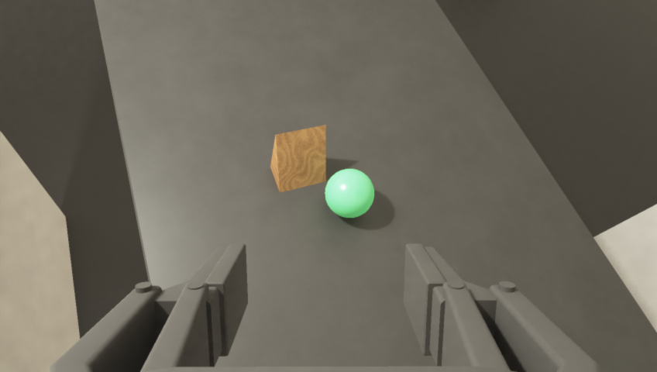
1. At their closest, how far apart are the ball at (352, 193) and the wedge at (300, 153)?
~0.7 in
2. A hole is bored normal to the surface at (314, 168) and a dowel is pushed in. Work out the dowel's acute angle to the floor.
~29°
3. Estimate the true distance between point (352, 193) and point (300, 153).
~3.1 in
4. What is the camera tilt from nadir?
~32°
